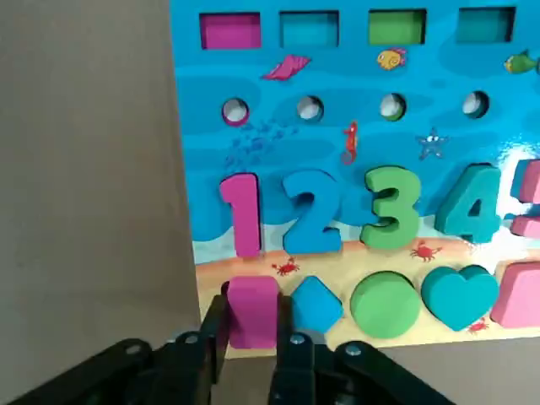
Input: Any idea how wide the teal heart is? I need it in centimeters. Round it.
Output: 3 cm
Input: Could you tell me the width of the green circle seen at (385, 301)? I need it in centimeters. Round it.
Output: 3 cm
